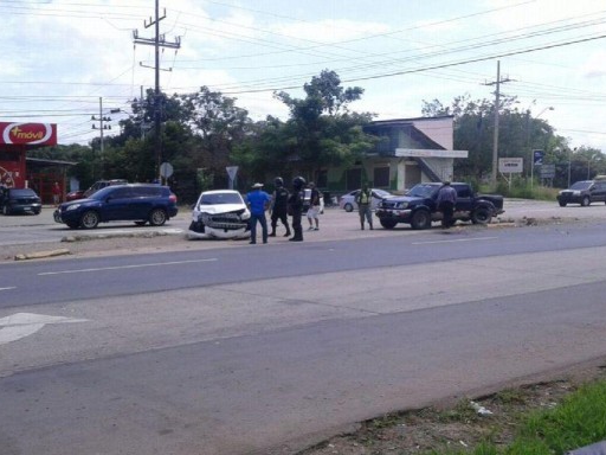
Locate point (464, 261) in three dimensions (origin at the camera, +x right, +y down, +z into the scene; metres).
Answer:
(3.50, 0.73, 17.73)

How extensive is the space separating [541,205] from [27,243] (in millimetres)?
37577

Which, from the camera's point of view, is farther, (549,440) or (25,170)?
(25,170)

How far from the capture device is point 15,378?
7.49 m

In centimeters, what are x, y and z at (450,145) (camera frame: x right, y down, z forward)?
(1126, -629, 6248)

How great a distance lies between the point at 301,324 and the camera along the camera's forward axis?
33.7 feet

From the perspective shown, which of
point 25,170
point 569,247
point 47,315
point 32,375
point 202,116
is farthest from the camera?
point 202,116

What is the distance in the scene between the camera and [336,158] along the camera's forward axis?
52.9 m

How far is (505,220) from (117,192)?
15.3 meters

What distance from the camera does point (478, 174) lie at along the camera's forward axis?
7945 cm

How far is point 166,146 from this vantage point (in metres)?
59.9

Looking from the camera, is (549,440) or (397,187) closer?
(549,440)

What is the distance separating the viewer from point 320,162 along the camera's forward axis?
54267 mm

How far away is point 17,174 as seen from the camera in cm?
5220

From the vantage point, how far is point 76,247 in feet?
71.9

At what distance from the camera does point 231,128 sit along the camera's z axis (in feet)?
209

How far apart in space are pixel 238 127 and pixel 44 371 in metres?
56.9

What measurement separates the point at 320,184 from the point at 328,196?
15.6ft

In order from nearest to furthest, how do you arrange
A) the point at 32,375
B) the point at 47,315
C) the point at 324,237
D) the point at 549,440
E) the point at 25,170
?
the point at 549,440, the point at 32,375, the point at 47,315, the point at 324,237, the point at 25,170

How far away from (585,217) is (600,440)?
1337 inches

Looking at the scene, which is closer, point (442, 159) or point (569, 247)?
point (569, 247)

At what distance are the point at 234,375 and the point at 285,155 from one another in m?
47.7

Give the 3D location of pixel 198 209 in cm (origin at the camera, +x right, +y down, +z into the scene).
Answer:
(-317, -56, 2465)
